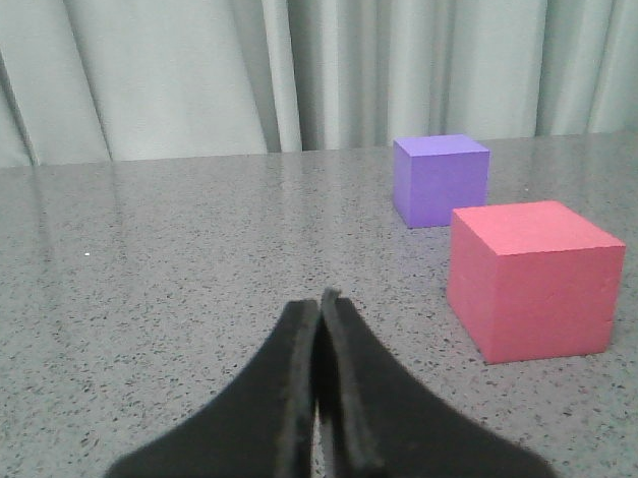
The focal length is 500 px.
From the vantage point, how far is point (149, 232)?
41.6 cm

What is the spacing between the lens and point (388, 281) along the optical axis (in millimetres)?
321

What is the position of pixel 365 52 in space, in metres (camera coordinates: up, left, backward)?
(0.239, -0.060, -0.632)

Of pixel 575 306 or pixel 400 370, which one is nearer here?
pixel 400 370

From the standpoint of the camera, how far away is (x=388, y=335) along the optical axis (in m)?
0.269

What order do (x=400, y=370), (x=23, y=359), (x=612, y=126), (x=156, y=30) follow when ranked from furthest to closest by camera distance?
(x=612, y=126) > (x=156, y=30) > (x=23, y=359) > (x=400, y=370)

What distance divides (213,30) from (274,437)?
1.943 ft

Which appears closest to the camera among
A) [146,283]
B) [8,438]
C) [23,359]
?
[8,438]

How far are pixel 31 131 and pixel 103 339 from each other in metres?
0.437

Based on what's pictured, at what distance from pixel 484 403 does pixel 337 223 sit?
21.9 centimetres

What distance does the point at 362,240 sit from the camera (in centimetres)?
38.1

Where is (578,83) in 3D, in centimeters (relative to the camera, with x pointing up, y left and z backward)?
(19.7, -32.9, -63.2)

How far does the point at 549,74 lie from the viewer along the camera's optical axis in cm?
64.4

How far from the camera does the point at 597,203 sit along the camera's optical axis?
0.427 meters

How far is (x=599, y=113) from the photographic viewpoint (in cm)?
65.0

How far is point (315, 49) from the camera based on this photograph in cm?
62.0

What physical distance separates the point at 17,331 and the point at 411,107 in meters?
0.506

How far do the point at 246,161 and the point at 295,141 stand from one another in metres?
0.077

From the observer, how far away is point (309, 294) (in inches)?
12.27

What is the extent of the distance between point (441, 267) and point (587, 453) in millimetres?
154

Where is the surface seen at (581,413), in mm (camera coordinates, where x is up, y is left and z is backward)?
(-72, -109, -213)

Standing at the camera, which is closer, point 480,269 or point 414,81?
point 480,269

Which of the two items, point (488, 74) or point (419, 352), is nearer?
point (419, 352)
